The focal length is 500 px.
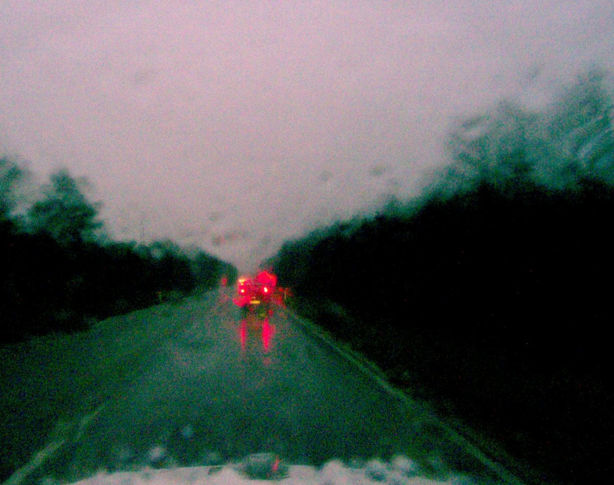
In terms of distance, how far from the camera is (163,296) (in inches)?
1393

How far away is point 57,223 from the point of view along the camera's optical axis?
1146 inches

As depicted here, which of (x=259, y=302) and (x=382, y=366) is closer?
(x=382, y=366)

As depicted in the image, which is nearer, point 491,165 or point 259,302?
point 491,165

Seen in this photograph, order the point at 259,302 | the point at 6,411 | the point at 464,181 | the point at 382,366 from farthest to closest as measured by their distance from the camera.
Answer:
the point at 259,302 → the point at 464,181 → the point at 382,366 → the point at 6,411

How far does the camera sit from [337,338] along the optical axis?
1323 centimetres

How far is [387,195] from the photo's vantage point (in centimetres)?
3098

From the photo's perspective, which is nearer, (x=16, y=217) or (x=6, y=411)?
(x=6, y=411)

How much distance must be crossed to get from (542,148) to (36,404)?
63.7ft

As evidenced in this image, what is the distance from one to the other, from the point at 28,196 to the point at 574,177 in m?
25.0

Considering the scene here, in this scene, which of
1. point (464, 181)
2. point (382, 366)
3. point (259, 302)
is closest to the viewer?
point (382, 366)

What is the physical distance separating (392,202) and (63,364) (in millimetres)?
24700

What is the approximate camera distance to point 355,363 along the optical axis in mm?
9230

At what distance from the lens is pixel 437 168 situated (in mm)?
20687

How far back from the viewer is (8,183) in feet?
79.6

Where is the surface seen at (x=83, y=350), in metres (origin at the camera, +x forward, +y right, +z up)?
(10.60, -5.10, -2.42)

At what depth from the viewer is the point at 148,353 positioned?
10155mm

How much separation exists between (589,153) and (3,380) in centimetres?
2177

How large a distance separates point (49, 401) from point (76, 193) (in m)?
35.2

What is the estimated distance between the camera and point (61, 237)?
98.8 feet

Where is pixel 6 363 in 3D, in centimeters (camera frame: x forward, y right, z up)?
(855, -564, -225)

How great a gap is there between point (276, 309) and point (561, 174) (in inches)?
498

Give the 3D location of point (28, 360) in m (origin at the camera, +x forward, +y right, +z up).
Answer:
(8.93, -5.42, -2.27)
